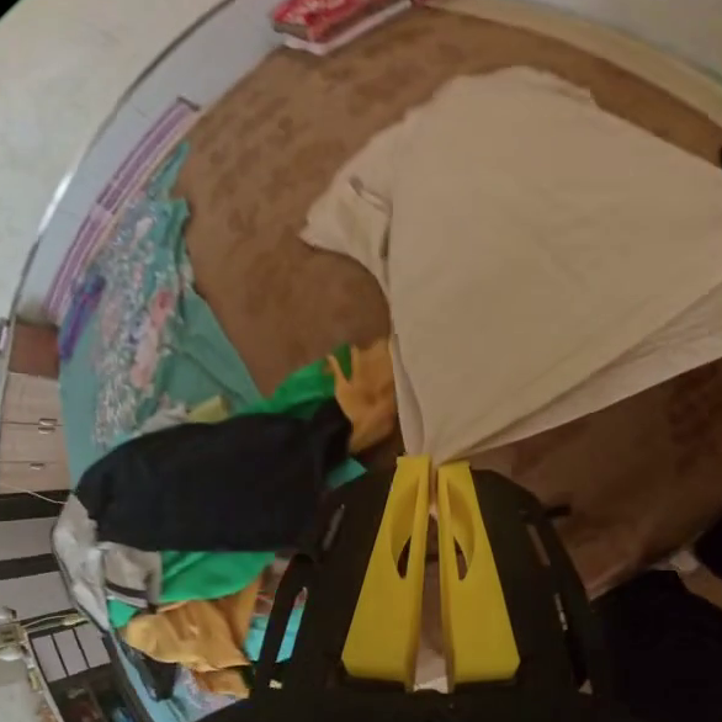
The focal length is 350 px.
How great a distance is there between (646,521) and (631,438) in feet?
0.347

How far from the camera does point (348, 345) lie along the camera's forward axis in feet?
1.807

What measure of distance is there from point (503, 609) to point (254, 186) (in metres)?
1.048

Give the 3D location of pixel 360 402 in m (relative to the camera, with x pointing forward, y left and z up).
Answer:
(0.479, 0.001, -0.056)

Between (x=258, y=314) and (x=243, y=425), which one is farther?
(x=258, y=314)

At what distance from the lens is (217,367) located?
76.1cm

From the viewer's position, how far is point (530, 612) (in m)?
0.053

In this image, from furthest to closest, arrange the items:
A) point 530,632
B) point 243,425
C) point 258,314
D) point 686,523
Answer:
point 258,314 → point 243,425 → point 686,523 → point 530,632

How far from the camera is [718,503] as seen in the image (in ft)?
0.772

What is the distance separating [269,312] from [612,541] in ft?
2.340

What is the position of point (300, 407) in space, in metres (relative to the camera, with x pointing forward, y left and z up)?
(0.541, 0.096, -0.068)

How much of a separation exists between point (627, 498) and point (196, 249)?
1.123 metres

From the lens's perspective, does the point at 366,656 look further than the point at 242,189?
No

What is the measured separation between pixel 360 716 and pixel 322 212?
2.488 ft

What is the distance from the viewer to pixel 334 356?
53.5 centimetres

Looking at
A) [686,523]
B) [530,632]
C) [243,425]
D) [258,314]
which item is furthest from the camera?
[258,314]

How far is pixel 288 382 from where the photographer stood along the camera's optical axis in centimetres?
57.6

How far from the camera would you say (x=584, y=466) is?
0.341 meters

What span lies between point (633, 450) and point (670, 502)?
81 mm

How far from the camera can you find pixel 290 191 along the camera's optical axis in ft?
2.651

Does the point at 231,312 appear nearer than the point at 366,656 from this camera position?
No

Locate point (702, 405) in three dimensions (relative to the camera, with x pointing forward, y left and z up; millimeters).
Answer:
(282, -404, -23)

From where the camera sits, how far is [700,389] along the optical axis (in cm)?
28.8
